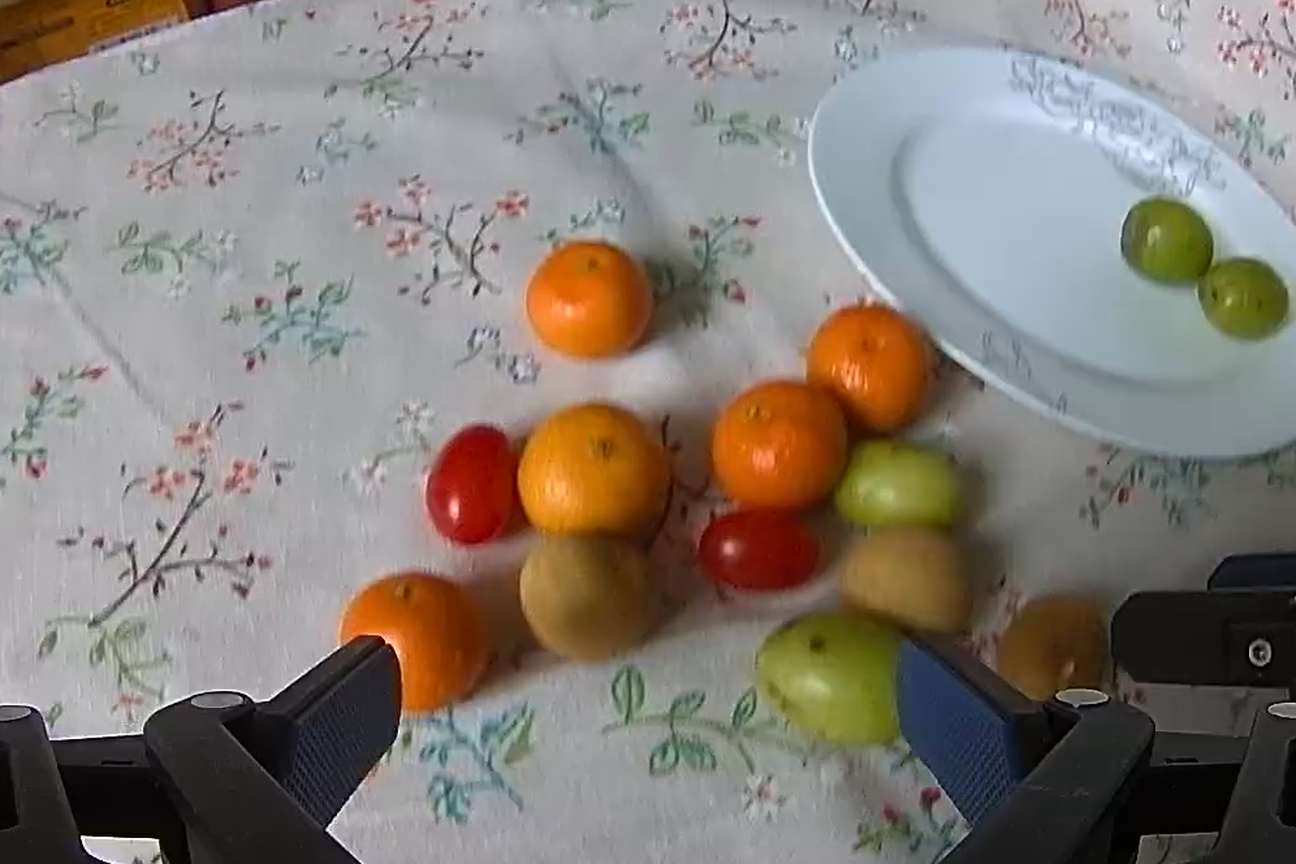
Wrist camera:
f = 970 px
Exceeds 60 mm in width: the orange at x=782, y=441?
Options: Yes | No
Answer: No
Tell me the distance from the camera to the white plate at x=977, y=184.
Options: 657 mm | 321 mm
Answer: 321 mm
Need depth of the orange at x=782, y=441 from the camera.
Options: 331 mm | 219 mm
Answer: 219 mm
